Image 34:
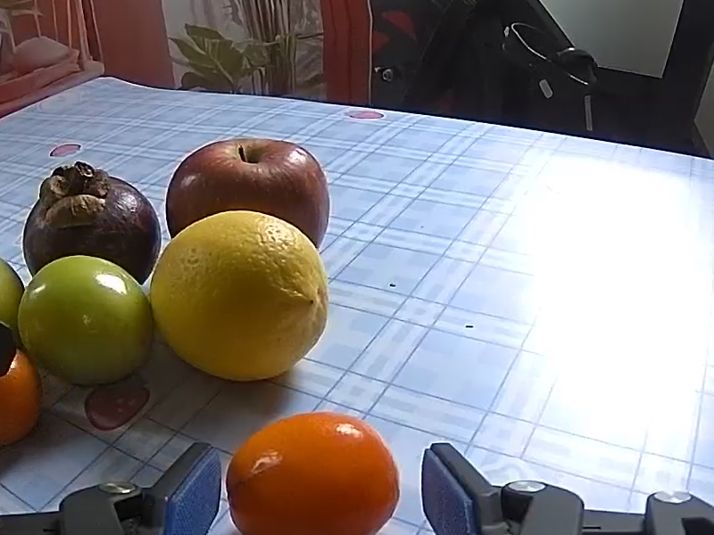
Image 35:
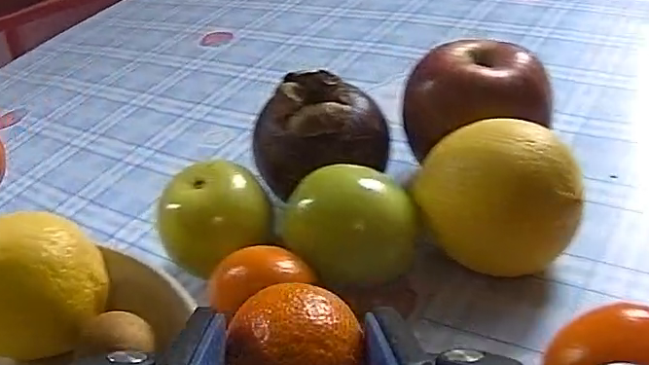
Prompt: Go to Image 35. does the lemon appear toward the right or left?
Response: right

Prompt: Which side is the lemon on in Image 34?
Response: left

